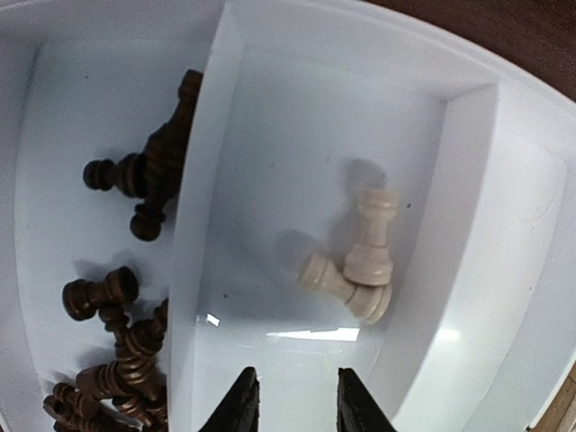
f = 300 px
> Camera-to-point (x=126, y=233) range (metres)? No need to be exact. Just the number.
0.10
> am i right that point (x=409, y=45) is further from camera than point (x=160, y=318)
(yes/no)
No.
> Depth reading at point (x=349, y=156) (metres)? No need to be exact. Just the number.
0.10
